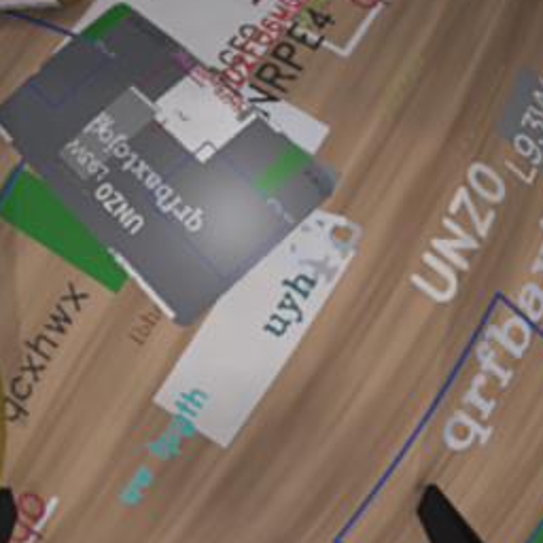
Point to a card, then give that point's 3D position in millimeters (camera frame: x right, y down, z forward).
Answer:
(160, 160), at (-28, -29, 116)

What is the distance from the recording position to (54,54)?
0.383 ft

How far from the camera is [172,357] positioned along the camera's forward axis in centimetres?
11.2

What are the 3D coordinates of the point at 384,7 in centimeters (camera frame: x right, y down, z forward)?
(3.8, -8.2, 12.7)

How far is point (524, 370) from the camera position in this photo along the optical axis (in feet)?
0.39

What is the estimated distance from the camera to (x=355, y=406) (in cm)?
11.4

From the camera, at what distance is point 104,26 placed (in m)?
0.12

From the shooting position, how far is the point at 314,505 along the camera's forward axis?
11.1 cm

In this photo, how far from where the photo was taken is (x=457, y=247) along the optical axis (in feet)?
0.40

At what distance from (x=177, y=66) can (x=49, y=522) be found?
0.13 m

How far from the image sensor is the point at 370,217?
119mm

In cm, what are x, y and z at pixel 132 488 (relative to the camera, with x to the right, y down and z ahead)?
(-3.5, 5.6, 10.7)
